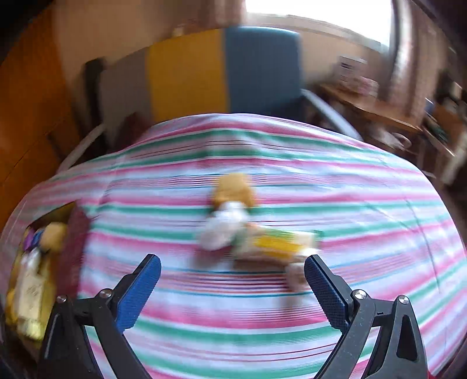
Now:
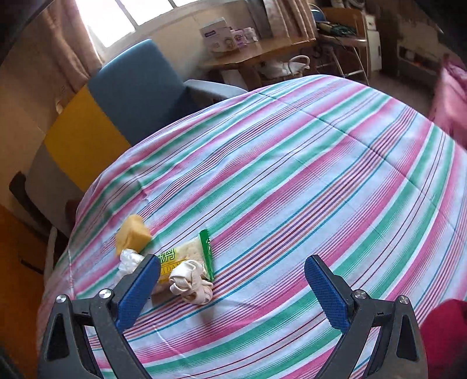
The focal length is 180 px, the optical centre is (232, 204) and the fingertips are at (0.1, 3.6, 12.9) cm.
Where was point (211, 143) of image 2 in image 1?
[331, 164]
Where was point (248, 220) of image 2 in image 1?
[348, 243]
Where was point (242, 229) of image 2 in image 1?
[342, 247]
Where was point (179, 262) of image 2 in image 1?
[295, 245]
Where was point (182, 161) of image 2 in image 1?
[303, 161]
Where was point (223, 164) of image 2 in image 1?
[340, 189]
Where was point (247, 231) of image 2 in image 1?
[345, 250]
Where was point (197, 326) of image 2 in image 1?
[273, 308]
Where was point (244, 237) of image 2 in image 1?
[342, 254]
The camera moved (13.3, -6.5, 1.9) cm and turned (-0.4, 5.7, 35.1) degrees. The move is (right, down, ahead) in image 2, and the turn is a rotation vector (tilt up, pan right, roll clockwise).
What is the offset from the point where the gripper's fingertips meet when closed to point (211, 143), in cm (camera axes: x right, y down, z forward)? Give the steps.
Same point in image 1: (331, 164)
Lens distortion: too large to triangulate
Estimated depth ~ 33.0 cm
Right of the camera ~ -4.1 cm
Down from the camera ~ -11.6 cm
Offset = (right, down, depth) - fingertips = (-4.1, -11.6, 33.0) - (0.1, 3.6, 12.9) = (-4.2, -15.2, 20.1) cm
Between the fingers? no
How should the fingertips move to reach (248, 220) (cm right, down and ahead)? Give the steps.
Same point in image 1: (348, 243)
Lens distortion: too large to triangulate
Estimated depth ~ 21.9 cm
Right of the camera = (x - centre x) * depth / focal length = (248 - 232) * 21.9 / 180 = 1.9 cm
Down from the camera = (y - centre y) * depth / focal length = (220 - 204) * 21.9 / 180 = 1.9 cm
Offset = (right, down, depth) - fingertips = (1.9, 1.9, 21.9) - (0.1, 3.6, 12.9) = (1.8, -1.7, 9.0) cm
Between the fingers? no
